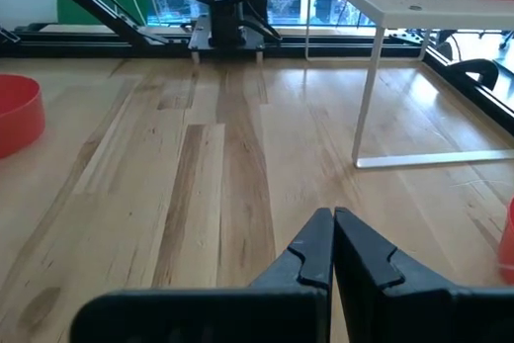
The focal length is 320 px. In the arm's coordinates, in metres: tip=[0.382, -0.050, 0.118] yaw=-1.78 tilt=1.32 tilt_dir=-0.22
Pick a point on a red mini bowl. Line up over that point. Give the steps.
Red mini bowl: at (14, 122)
Spot straight below the gripper: below the picture
Error right in the picture ~ -0.291 m
Error up in the picture ~ 0.202 m
Picture right, in the arm's axes = (cos(yaw), sin(yaw)) = (cos(-1.78), sin(-1.78)) = (-0.208, -0.978)
Picture up, in the arm's axes = (-sin(yaw), cos(yaw)) = (0.978, -0.208)
Move = error right * picture right + error up * picture up = -0.291 * (-0.208, -0.978) + 0.202 * (0.978, -0.208) = (0.258, 0.243) m
New position = tip + move = (0.382, -0.050) + (0.258, 0.243) = (0.640, 0.193) m
Distance to move = sqrt(0.258**2 + 0.243**2) = 0.354 m
Already lined up (within 0.02 m)? 0.354 >= 0.02, so no
